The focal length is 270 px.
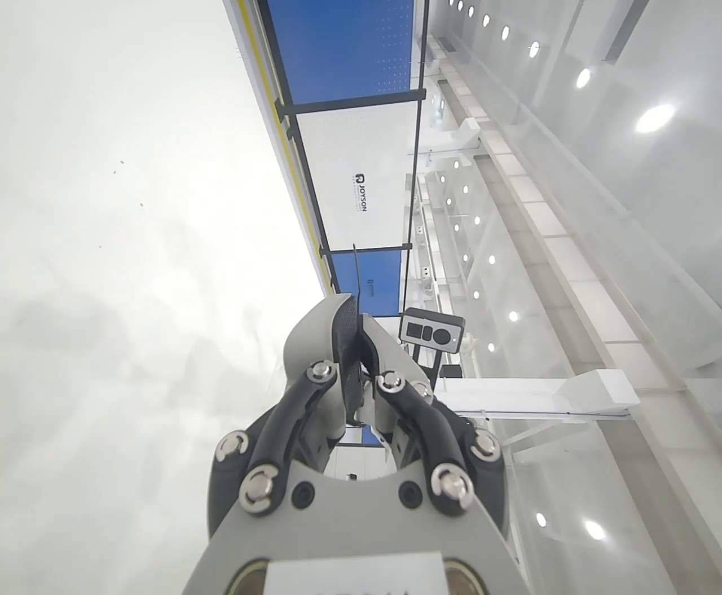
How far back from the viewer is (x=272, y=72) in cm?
172.5

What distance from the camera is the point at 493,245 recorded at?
4.678 metres

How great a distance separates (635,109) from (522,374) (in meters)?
3.399

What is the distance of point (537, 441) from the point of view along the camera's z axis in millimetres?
3728

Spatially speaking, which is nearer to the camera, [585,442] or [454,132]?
[585,442]

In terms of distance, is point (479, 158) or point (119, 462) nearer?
point (119, 462)

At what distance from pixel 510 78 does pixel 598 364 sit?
4888 millimetres

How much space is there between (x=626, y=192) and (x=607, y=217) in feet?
1.061

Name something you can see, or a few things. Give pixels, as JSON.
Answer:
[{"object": "black zip tie", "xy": [357, 270]}]

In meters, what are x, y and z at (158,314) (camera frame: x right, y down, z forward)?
(-0.166, -0.001, 0.211)

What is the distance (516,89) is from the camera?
421.5cm

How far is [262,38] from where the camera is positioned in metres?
1.598

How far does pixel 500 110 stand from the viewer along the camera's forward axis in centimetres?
468.5

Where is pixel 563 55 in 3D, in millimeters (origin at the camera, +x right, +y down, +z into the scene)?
(2750, -3465, 3207)

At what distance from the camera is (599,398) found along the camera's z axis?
266.0 cm

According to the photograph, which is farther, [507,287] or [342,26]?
[507,287]

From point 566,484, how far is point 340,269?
3930 millimetres

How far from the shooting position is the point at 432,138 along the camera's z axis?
4.869 m
